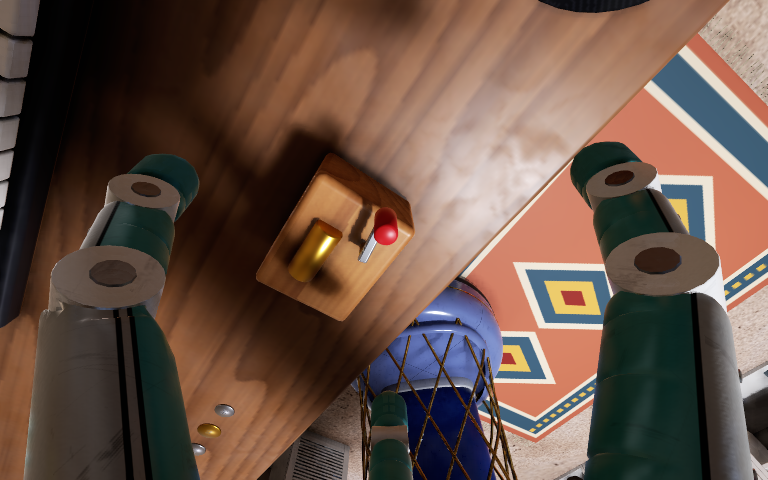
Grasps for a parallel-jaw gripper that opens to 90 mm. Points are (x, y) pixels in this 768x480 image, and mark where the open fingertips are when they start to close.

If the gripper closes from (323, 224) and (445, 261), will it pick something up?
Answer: No

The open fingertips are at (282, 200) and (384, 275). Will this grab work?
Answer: Yes

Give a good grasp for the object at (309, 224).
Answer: [[275, 207], [389, 272]]

